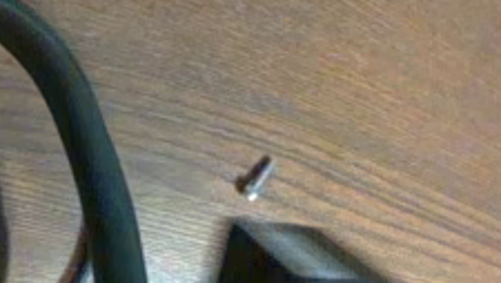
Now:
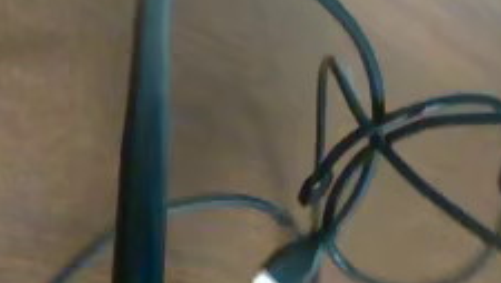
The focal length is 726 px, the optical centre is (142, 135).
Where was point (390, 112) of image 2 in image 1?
out of view
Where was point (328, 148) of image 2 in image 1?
out of view
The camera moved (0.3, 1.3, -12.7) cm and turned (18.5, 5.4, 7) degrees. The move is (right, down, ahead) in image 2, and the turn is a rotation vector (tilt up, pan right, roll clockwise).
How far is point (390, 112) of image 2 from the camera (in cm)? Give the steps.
Same point in image 1: out of view, so can't triangulate
Depth ≈ 59.0 cm
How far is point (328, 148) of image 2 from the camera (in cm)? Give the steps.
Same point in image 1: out of view, so can't triangulate
Depth ≈ 54.5 cm
